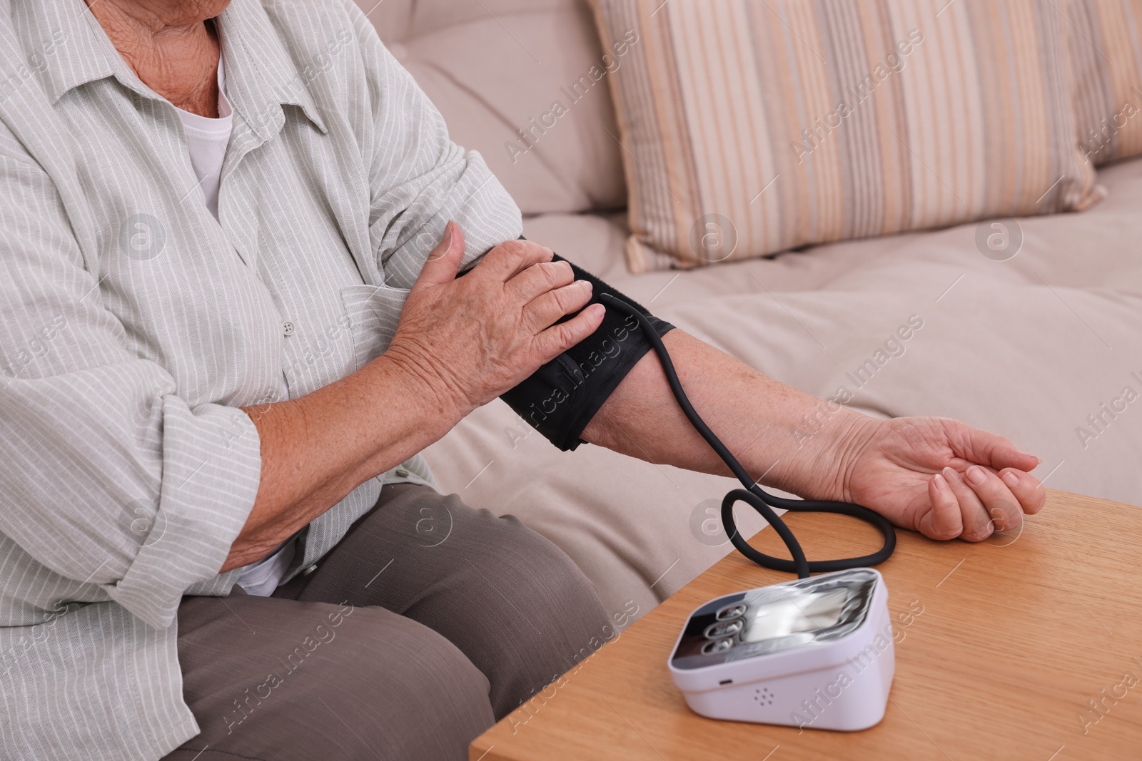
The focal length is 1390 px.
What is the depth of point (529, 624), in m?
1.055
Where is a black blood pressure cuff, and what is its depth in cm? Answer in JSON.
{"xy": [582, 371], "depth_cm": 106.8}
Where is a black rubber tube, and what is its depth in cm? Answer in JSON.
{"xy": [759, 492], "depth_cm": 95.5}
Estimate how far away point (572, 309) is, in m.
1.039
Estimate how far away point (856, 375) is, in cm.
140.0
